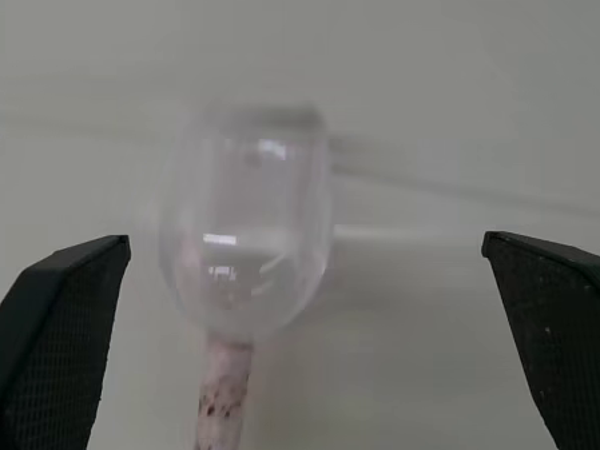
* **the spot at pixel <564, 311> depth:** 8.1 centimetres.
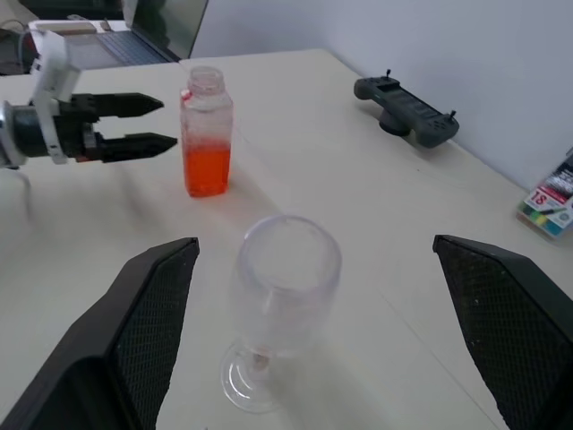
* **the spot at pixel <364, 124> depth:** 69.0 centimetres.
